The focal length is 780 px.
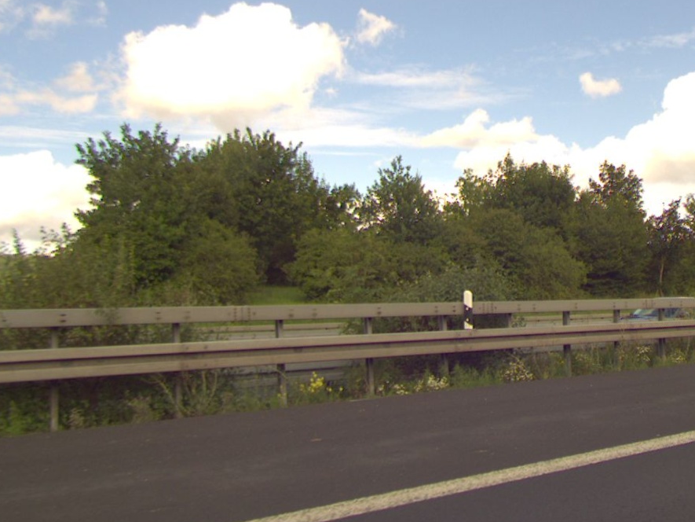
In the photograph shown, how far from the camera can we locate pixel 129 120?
3524 cm

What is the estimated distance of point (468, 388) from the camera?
9.85 m

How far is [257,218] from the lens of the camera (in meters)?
44.1

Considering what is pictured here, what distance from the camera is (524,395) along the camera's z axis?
9.21 metres

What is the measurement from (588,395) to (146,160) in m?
27.6

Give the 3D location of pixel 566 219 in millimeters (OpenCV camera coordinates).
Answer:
(12861, -2332, 44534)

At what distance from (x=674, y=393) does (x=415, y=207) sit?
3088 cm

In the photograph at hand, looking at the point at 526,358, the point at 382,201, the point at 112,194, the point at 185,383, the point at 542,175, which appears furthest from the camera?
the point at 542,175

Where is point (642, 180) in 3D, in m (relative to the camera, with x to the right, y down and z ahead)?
(19.51, -5.14, 49.56)

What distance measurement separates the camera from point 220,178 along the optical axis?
133 ft

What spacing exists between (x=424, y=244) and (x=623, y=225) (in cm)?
1437

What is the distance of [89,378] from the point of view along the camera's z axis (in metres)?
9.63

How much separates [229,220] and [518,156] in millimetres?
18001

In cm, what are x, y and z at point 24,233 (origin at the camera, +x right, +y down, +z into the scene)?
(-365, -30, 957)

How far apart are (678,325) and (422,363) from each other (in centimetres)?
547

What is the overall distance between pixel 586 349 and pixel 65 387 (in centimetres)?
908

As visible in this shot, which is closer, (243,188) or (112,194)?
(112,194)

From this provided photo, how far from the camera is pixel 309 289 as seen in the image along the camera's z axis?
38.9 metres

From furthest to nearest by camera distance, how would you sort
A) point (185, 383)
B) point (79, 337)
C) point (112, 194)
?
1. point (112, 194)
2. point (185, 383)
3. point (79, 337)

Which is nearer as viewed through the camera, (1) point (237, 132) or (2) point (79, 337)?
(2) point (79, 337)

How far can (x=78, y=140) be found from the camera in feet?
114

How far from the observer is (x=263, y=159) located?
45.0 m
